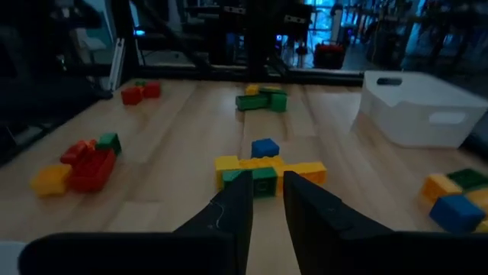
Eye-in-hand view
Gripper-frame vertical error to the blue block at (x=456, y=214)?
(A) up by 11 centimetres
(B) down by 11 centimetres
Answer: B
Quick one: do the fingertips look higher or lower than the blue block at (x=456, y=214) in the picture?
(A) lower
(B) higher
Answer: B
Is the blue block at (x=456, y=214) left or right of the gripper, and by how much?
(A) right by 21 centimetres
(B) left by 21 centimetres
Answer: A
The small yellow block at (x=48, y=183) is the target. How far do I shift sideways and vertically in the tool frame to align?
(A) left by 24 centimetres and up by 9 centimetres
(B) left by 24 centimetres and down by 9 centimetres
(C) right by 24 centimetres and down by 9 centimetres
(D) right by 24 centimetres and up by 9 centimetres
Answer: B
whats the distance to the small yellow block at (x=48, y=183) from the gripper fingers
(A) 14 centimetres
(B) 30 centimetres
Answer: B
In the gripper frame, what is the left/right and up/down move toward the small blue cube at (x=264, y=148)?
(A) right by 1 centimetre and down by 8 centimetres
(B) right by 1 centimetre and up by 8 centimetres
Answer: A
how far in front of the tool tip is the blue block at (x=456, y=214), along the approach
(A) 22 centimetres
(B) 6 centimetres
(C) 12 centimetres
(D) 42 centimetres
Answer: C
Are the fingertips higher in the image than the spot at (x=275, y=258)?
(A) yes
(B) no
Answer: A
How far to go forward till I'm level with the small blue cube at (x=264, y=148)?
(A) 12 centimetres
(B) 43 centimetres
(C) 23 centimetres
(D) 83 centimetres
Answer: C
